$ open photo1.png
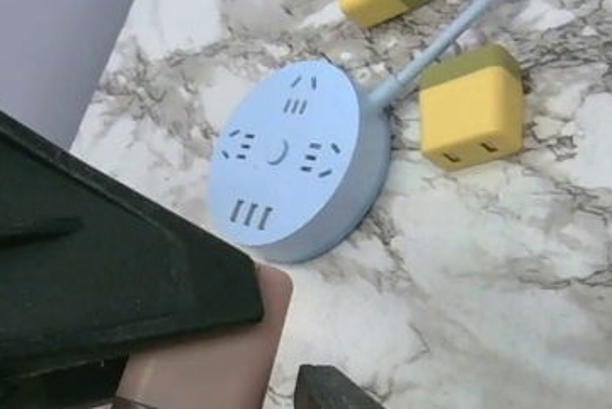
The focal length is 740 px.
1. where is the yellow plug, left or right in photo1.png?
right
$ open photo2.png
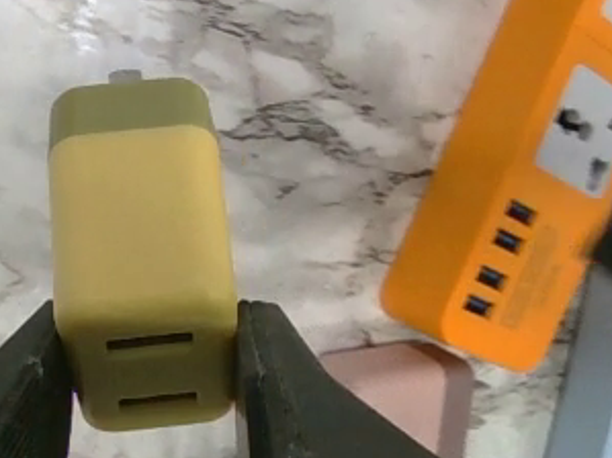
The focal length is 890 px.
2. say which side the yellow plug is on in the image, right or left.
left
